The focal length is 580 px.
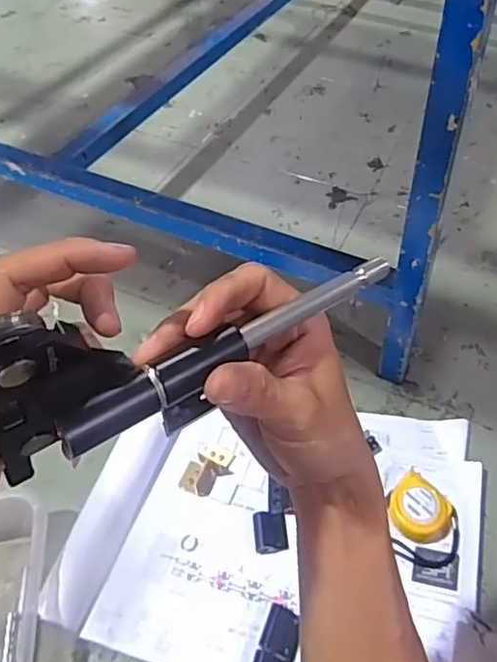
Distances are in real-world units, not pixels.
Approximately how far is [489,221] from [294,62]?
2.228ft

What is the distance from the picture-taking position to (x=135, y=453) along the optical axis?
769mm

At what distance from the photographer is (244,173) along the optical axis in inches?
45.33

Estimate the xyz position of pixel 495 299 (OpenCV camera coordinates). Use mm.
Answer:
(410, -54, 933)

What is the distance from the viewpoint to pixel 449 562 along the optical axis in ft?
2.290

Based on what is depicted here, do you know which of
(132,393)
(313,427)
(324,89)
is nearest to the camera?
(132,393)

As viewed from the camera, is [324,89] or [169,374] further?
[324,89]

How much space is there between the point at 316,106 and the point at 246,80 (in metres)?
0.204

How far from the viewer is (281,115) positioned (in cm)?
124.9

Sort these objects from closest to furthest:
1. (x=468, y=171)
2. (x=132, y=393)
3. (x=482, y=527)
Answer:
1. (x=132, y=393)
2. (x=482, y=527)
3. (x=468, y=171)

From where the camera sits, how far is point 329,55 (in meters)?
1.379

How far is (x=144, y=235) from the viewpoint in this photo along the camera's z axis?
1045 mm

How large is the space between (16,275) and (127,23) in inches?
61.89

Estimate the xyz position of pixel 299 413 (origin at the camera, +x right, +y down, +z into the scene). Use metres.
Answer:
(0.025, 0.036, 0.280)

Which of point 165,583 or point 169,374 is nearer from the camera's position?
point 169,374

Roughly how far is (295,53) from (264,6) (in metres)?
0.241

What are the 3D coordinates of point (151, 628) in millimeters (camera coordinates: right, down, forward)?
(-96, 301, 698)

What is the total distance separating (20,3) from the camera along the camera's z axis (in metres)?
1.600

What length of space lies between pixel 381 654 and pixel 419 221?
1.365 feet

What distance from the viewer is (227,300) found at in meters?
0.265

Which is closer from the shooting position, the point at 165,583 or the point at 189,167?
the point at 165,583

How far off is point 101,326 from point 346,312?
28.06 inches

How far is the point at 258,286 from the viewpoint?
279 mm
